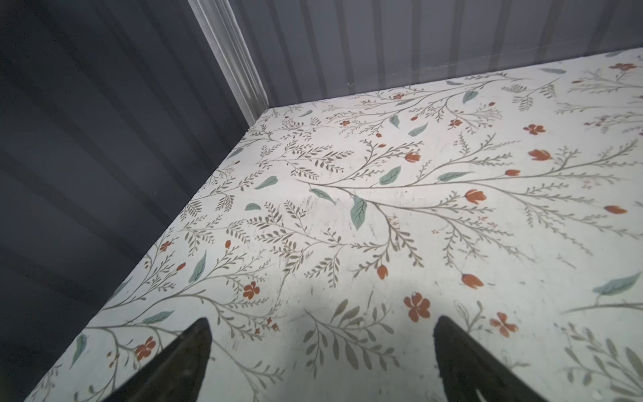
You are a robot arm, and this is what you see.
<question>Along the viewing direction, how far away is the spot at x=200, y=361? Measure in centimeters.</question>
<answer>8.7 centimetres</answer>
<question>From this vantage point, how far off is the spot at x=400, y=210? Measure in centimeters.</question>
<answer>20.2 centimetres</answer>
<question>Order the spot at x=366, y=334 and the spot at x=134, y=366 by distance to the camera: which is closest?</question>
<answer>the spot at x=366, y=334</answer>
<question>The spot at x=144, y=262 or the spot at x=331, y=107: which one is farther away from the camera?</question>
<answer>the spot at x=331, y=107</answer>
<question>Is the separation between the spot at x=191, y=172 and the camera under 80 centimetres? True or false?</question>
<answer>true</answer>
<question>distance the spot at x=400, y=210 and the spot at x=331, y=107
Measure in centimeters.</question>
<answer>25.0 centimetres</answer>
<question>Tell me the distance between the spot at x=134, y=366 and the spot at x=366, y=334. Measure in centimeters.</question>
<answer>17.8 centimetres</answer>
